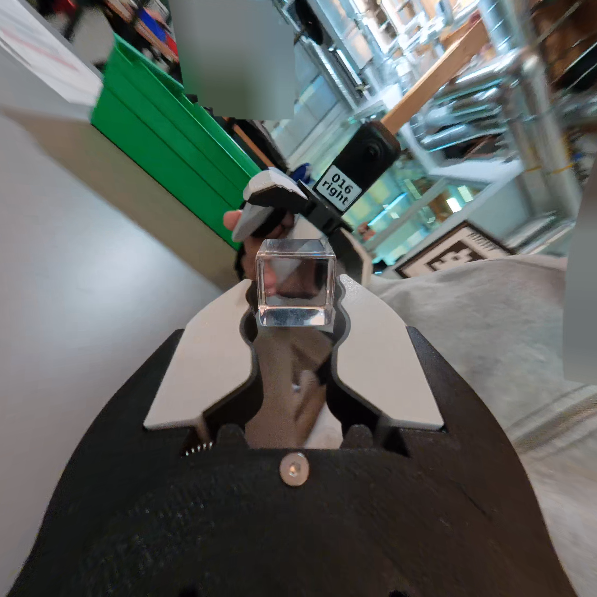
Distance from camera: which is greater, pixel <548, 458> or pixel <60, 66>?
pixel <60, 66>

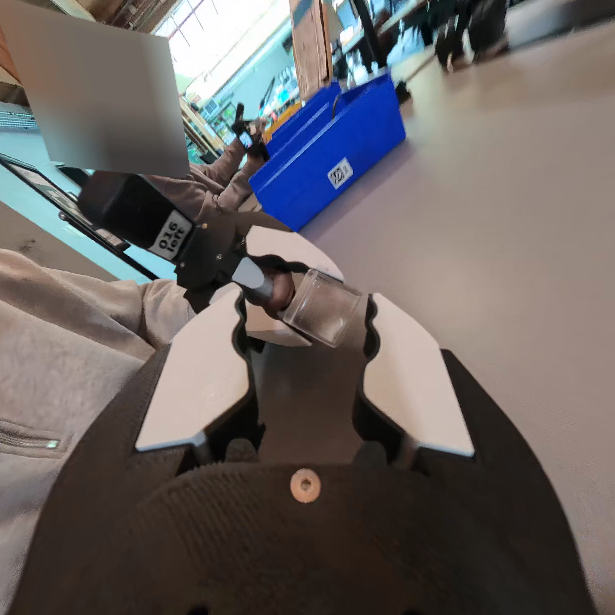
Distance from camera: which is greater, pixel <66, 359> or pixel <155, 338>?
pixel <155, 338>

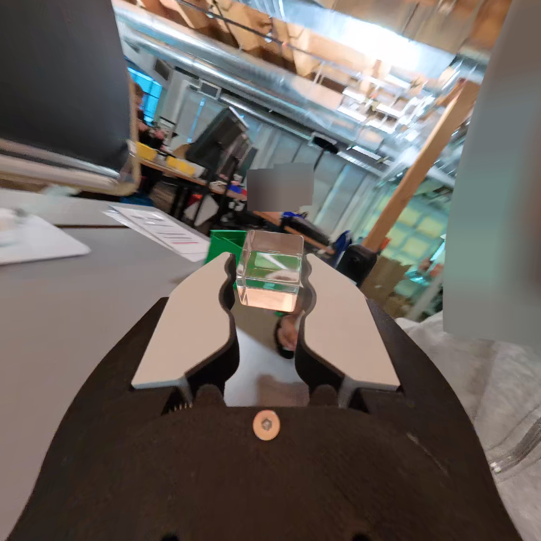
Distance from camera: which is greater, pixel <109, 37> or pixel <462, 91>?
pixel <462, 91>

